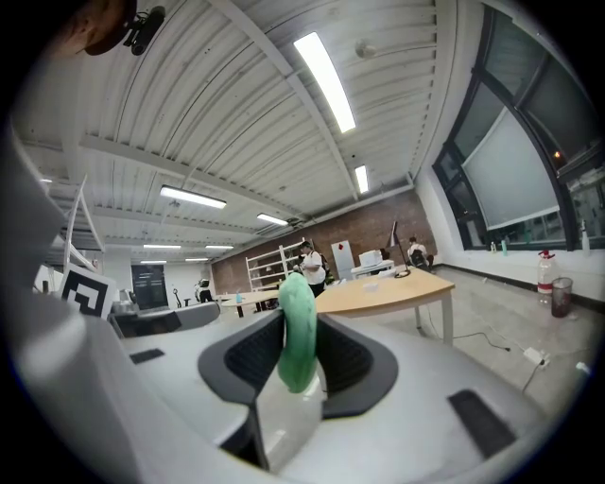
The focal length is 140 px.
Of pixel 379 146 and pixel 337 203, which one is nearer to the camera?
pixel 379 146

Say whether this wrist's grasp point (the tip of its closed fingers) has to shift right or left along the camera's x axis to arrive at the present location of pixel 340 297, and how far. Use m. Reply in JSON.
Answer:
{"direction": "right", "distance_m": 0.339}

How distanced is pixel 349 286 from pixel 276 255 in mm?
4280

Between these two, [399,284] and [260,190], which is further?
[260,190]

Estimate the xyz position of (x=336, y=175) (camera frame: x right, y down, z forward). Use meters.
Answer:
(0.829, -1.529, 3.152)

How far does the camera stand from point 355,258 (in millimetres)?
4576

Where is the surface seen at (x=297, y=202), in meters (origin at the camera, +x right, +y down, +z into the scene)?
(-0.108, -1.115, 4.181)

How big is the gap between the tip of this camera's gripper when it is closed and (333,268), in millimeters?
5043

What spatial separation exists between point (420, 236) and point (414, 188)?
61.19 inches

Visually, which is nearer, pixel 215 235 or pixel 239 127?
pixel 239 127

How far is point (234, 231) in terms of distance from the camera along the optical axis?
15.609 feet

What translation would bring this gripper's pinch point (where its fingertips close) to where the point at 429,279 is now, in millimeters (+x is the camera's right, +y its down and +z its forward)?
(922, 227, 686)

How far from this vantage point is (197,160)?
1.768m

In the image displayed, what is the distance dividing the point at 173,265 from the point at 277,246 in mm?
4575

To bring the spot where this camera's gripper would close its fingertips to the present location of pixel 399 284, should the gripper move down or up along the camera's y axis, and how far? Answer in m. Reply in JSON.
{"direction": "down", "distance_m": 0.290}

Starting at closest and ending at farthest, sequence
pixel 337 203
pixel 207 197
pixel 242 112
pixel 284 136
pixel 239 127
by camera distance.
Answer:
pixel 242 112 < pixel 239 127 < pixel 284 136 < pixel 207 197 < pixel 337 203

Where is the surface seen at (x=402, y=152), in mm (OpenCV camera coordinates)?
(2300, -1987, 2542)

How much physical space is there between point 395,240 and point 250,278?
5328mm

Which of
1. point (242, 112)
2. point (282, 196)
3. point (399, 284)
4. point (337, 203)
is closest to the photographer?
point (399, 284)

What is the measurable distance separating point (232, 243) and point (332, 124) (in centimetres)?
570.3

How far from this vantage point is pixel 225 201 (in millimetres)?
2562

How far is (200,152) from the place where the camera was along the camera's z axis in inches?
65.42

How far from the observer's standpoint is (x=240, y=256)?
624.3cm

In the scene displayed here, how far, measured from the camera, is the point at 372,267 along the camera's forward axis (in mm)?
2405

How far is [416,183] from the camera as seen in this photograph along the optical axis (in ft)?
11.487

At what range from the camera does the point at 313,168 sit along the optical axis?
2.754 meters

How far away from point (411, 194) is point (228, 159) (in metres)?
5.064
